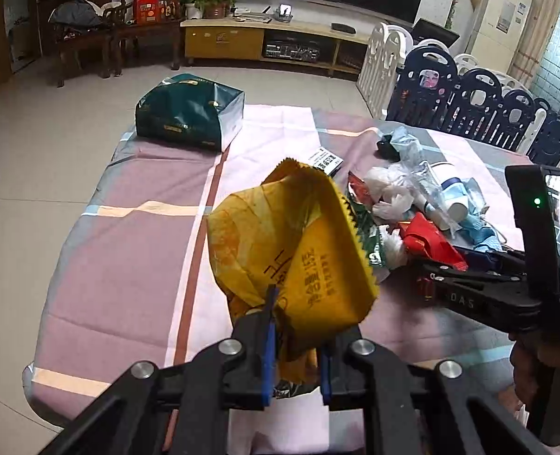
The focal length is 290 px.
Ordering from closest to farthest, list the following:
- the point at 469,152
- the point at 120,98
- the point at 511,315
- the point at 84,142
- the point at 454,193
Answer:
the point at 511,315 < the point at 454,193 < the point at 469,152 < the point at 84,142 < the point at 120,98

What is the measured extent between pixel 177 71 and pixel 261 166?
2.039 metres

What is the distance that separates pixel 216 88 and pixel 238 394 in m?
0.400

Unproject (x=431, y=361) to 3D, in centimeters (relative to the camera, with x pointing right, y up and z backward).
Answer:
(14.3, -13.0, -22.4)

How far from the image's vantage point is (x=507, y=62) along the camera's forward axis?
1.674 m

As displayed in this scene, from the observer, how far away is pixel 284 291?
9.4cm

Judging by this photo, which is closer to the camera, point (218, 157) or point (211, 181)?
point (211, 181)

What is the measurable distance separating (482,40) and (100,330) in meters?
3.032

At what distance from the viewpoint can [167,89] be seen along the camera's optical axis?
37.2 cm

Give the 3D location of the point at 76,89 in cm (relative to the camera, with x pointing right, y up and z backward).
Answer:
(-169.3, 110.8, -169.7)

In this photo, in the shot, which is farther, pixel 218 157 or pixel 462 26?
pixel 462 26

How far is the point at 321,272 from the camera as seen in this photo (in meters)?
0.086

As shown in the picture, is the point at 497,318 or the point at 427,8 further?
the point at 427,8

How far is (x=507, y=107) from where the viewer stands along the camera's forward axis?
4.199ft

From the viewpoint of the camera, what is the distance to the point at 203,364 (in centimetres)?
7.0

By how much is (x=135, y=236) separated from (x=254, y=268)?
0.217 m

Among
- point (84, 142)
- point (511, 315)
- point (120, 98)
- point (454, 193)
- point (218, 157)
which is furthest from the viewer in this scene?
point (120, 98)

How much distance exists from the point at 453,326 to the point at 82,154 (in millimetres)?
1587

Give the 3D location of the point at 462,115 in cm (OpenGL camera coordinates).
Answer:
(111.5, 68.6, -139.8)

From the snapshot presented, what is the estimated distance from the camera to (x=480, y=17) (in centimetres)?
158.5

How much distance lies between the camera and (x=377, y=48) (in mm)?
1574

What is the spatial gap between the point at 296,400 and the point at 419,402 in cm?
16.1

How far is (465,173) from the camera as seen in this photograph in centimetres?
46.6
